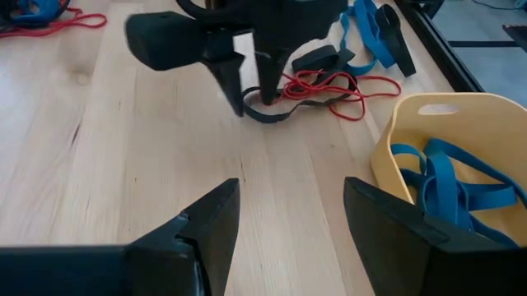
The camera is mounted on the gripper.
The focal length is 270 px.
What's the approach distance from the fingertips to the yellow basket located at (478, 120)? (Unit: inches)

Roughly 7 in ahead of the tips.

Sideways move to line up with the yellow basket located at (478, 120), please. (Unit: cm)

21 cm to the right, more or less.

